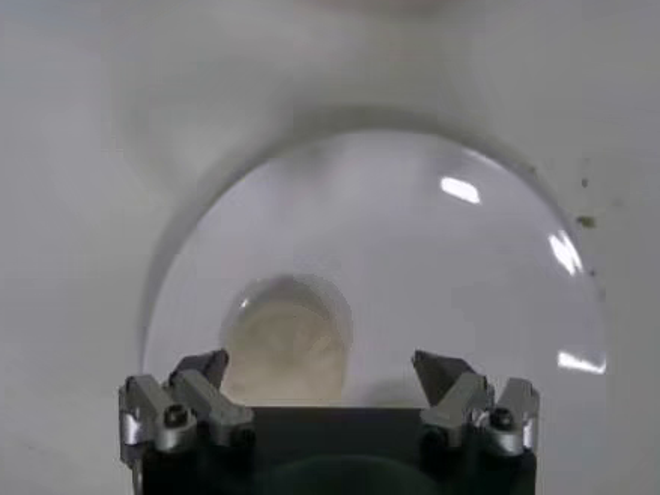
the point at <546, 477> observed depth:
367 millimetres
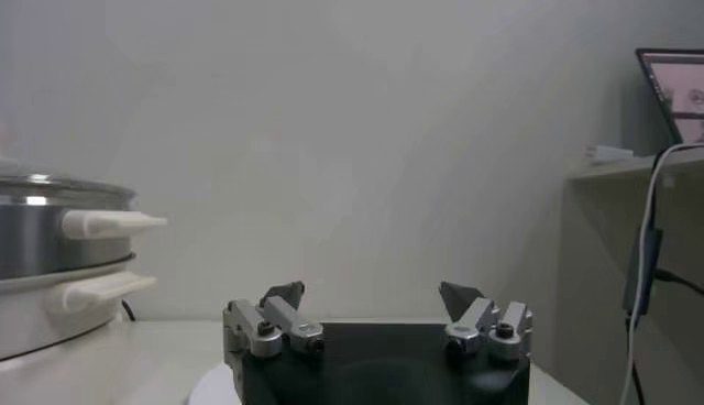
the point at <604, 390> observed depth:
735 millimetres
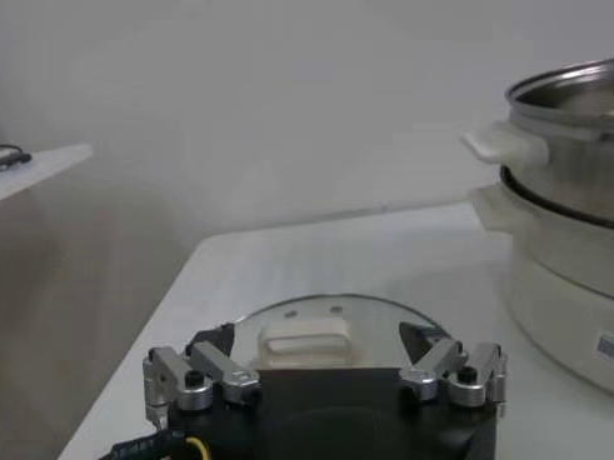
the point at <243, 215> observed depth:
775 millimetres
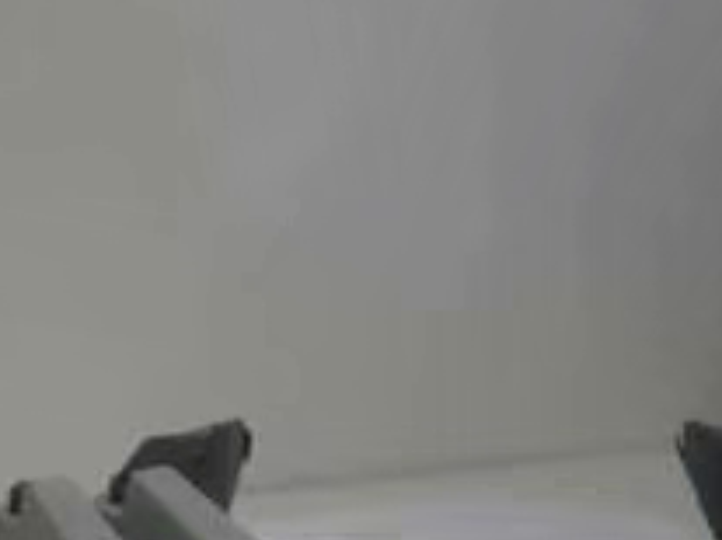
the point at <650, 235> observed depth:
710 millimetres
